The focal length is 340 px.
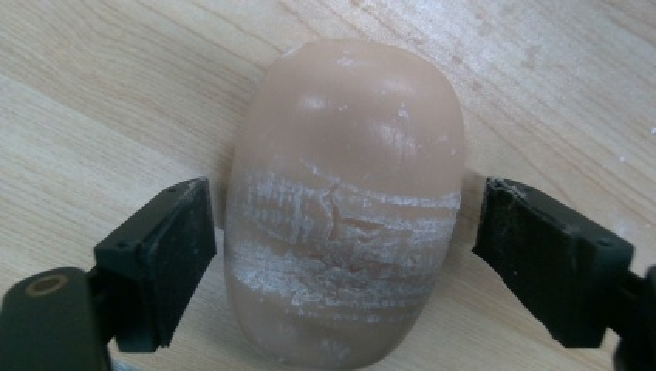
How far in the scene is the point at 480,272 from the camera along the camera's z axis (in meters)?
0.110

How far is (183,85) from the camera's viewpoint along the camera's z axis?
0.094m

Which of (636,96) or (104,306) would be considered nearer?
(104,306)

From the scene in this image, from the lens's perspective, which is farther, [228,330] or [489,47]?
[228,330]

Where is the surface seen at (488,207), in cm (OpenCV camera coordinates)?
(4.1, 0.6, 8.5)

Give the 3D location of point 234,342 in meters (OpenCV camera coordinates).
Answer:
(-0.033, 0.056, 0.119)

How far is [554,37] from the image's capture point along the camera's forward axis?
0.089 m

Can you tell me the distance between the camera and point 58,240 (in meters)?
0.109

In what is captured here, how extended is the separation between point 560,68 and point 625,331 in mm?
67

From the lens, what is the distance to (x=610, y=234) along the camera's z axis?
6.3 cm

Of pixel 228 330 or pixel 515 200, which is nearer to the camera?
pixel 515 200

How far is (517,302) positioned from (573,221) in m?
0.059

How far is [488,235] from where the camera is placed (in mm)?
86

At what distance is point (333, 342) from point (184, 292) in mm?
36

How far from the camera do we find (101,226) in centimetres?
10.7

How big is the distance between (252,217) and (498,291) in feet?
0.285

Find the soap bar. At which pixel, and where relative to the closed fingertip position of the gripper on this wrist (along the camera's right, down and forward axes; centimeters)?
[345,201], offset (-0.5, -0.3, -4.0)

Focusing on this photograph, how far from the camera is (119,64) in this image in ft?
0.303
